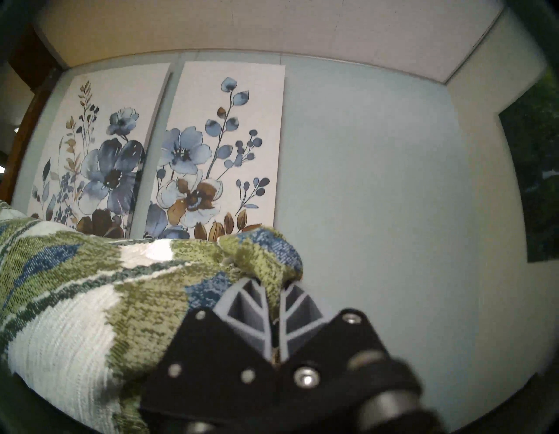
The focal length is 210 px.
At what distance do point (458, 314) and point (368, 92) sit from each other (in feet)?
4.544

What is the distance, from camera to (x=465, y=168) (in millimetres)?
1142

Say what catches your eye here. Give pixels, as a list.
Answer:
- cushion (90,302)

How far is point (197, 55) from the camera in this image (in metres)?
1.238

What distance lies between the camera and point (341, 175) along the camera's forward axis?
109.1cm

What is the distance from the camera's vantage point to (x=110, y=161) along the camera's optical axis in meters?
1.027

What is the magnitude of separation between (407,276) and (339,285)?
0.363 meters

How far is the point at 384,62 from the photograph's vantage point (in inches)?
49.06

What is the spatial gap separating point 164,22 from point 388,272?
1919 millimetres

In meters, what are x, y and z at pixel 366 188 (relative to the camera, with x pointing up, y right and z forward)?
(0.137, 0.469, 1.083)

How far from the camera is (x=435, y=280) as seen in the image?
100.0 cm

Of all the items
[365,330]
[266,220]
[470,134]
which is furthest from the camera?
[470,134]

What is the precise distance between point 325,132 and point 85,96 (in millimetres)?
1542

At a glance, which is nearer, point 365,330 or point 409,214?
point 365,330

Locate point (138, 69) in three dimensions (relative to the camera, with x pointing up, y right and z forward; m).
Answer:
(0.924, -0.873, 1.153)

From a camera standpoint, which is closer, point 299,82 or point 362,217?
point 362,217

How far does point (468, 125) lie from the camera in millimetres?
1124

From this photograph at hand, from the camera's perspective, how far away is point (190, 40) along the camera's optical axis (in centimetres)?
119.4
